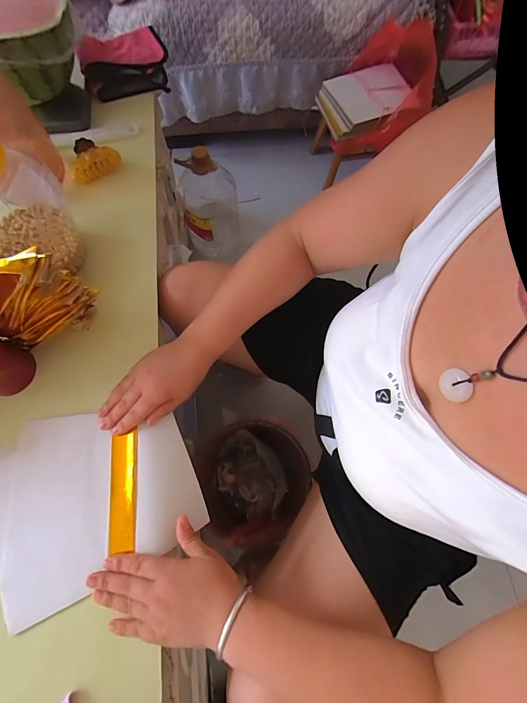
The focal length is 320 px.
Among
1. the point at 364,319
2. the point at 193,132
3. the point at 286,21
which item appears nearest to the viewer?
the point at 364,319

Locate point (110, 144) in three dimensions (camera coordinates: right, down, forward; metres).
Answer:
(-0.271, -0.366, 0.567)

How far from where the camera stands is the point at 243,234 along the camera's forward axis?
108.3 centimetres

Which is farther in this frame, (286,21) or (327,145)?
(327,145)

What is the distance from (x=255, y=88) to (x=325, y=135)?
0.32 m

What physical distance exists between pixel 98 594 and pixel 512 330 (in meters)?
0.47

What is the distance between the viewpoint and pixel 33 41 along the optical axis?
461mm

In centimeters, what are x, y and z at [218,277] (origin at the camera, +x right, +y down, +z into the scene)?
(-7.2, -11.7, 50.9)

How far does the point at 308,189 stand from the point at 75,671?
52.22 inches

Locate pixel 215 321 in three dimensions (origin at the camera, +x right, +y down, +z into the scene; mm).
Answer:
(-63, -39, 420)

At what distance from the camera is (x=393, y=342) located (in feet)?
0.99

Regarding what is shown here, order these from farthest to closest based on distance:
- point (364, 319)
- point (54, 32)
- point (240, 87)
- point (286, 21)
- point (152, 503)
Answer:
point (240, 87), point (286, 21), point (54, 32), point (152, 503), point (364, 319)

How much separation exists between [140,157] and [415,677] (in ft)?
2.57

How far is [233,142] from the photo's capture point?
3.969ft

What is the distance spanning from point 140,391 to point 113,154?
415 millimetres

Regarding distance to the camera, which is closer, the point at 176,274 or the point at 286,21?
the point at 176,274

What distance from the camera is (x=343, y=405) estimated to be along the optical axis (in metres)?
0.35

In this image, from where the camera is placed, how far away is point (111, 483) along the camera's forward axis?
0.41m

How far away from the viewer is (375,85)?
37.66 inches

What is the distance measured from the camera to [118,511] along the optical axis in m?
0.40

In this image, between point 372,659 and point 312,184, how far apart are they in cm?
128.4

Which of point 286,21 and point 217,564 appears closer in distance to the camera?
point 217,564

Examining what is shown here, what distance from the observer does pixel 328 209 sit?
357 millimetres
